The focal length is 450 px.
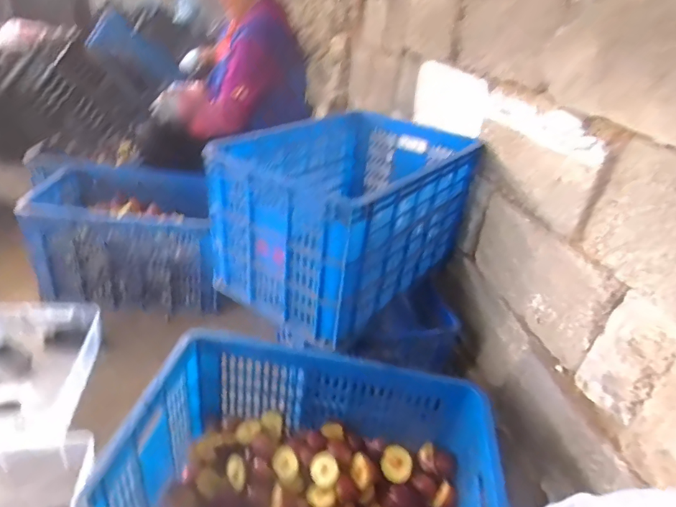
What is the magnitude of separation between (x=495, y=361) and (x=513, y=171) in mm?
406

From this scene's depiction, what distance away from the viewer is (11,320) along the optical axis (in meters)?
1.09

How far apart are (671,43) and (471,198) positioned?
0.58 meters

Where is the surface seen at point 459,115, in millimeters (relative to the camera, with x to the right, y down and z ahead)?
(311, -356, 1196)

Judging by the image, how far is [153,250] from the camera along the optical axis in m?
1.22

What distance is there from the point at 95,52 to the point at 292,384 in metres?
1.61

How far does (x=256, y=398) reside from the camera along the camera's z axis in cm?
87.8

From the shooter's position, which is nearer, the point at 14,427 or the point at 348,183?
the point at 14,427

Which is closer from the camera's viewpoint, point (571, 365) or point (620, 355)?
point (620, 355)

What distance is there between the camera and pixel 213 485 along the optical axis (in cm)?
80.0

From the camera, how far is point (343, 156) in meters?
1.18

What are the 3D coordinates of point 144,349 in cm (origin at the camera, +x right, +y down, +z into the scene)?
(-51.3, 25.3, 116.5)

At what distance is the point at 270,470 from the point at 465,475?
33.8 cm

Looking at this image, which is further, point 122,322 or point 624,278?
point 122,322

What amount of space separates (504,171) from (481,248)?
179mm

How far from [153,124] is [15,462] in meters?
1.10

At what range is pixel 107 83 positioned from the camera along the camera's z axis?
1791 millimetres

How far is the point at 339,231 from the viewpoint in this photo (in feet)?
2.32

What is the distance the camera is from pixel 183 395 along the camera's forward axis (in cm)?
80.6

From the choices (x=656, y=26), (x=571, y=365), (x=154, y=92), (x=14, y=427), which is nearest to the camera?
(x=656, y=26)

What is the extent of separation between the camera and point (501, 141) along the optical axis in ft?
3.13

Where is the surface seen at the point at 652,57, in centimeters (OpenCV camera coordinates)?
(39.9, -24.9, 60.5)

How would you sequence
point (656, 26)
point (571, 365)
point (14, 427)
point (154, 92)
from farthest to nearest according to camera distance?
point (154, 92)
point (14, 427)
point (571, 365)
point (656, 26)
